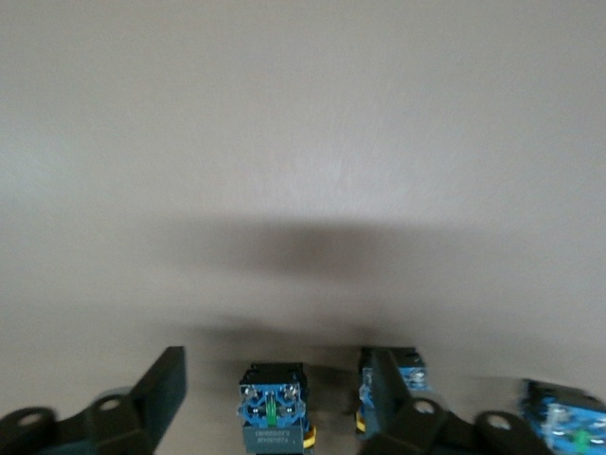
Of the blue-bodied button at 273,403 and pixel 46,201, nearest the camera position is the blue-bodied button at 273,403.
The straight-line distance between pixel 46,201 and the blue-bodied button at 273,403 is 19 cm.
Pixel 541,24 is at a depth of 20 cm.
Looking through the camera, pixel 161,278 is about 23 cm away.
